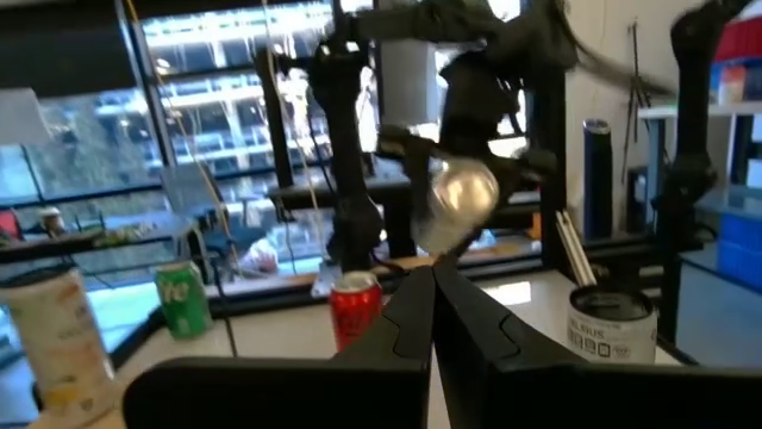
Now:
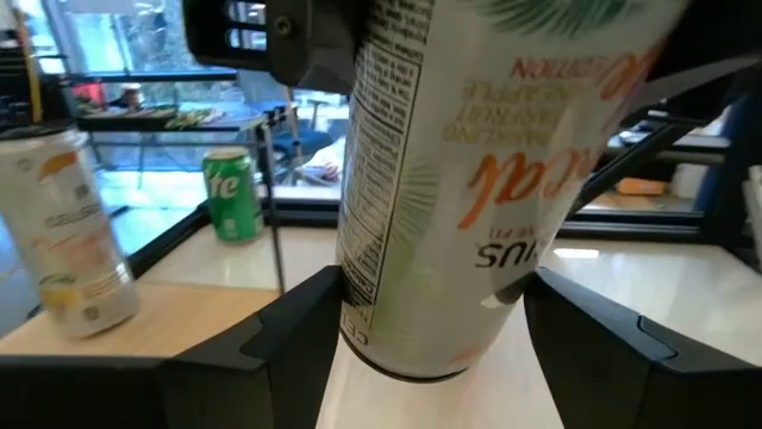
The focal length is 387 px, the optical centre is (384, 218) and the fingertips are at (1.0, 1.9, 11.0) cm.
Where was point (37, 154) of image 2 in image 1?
[53, 289]
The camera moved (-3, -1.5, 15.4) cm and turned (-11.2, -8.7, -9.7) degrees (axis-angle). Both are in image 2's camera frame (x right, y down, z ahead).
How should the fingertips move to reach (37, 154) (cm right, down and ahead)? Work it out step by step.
Same point in image 1: (53, 289)
Lens distortion: small
Without the rotation = (53, 289) rotated by (11.2, 8.7, 9.7) degrees = (144, 164)
Parallax in x = 144 − 37 = 107 px
Pixels from centre = 144 − 384 = -240 px
Depth = (focal length × move right − pixels from centre × move ahead) ÷ parallax = (387 × (-3) − (-240) × 15.4) ÷ 107 = (-1161 − (-3696)) ÷ 107 = 2535 ÷ 107 = 23.7 cm
Right of the camera ≈ -21.6 cm
Down from the camera ≈ -4.0 cm
From the fingertips = (right, down, depth) − fingertips = (-21.6, -4.0, 23.7) − (1.0, 1.9, 11.0) = (-22.6, -5.9, 12.7) cm
Is that point where the fingertips would close? no
